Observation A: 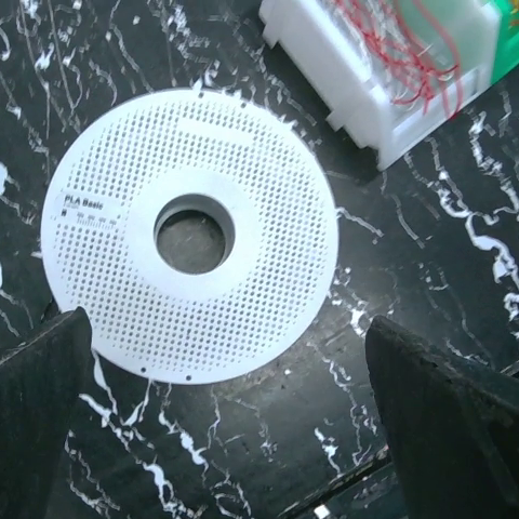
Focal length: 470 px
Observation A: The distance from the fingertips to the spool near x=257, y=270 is seventeen centimetres.
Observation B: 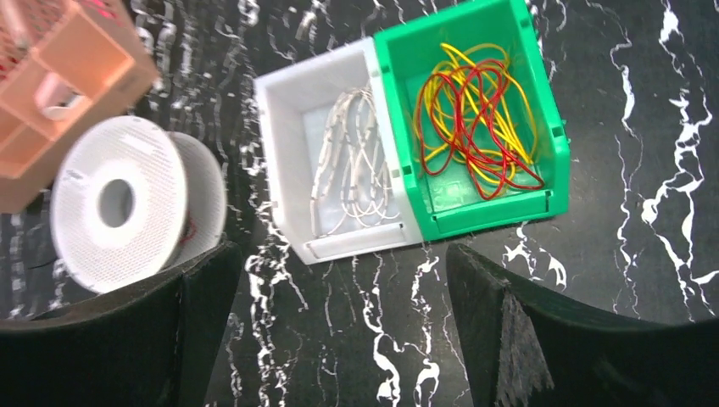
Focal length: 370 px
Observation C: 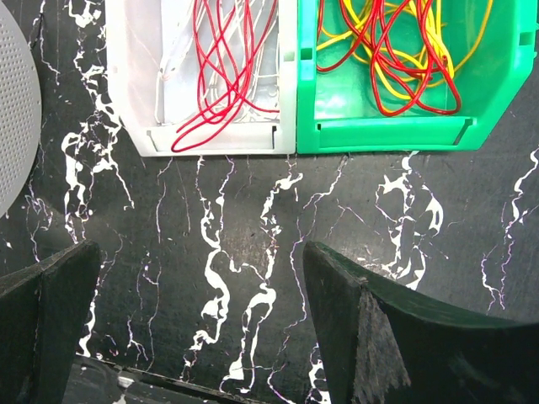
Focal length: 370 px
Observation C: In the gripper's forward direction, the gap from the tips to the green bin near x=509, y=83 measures nine centimetres.
